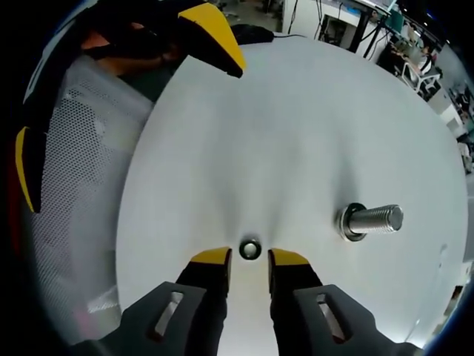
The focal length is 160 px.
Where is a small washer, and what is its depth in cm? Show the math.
Location: (251, 250)
Opposite edges: (239, 249), (261, 249)
Apparent size = 261 - 239 = 22 px
True size ≈ 1.8 cm
Distance from the camera = focal length · true size / apparent size = 160 · 1.8 / 22 = 13.1 cm
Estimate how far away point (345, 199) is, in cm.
13.1
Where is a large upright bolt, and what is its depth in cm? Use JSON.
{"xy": [370, 219], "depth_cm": 8.3}
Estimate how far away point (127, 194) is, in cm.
14.8
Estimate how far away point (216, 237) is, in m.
0.130
